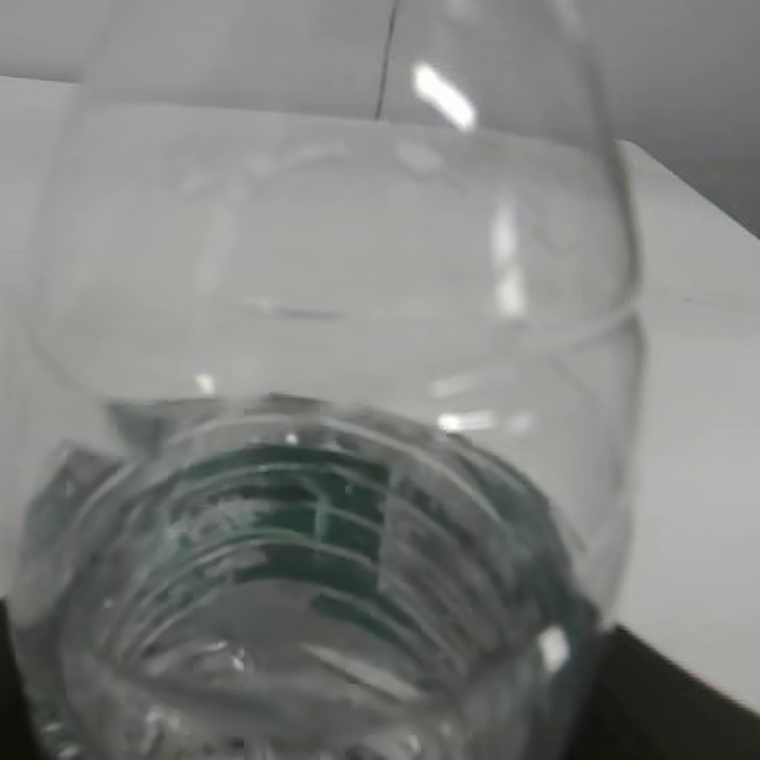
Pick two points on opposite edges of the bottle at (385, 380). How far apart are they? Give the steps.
Real size ≈ 25.1 cm
Edge pixels: (3, 380), (638, 380)
Size in pixels = 638 - 3 = 635 px
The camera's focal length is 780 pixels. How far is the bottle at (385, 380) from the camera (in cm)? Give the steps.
Distance = focal length * real size / size in pixels = 780 * 25.1 / 635 = 30.8 cm
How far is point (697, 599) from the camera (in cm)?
21.1
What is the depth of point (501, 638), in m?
0.100
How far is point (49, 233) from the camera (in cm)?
39.8
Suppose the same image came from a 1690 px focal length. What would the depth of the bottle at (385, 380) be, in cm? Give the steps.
Distance = focal length * real size / size in pixels = 1690 * 25.1 / 635 = 66.8 cm
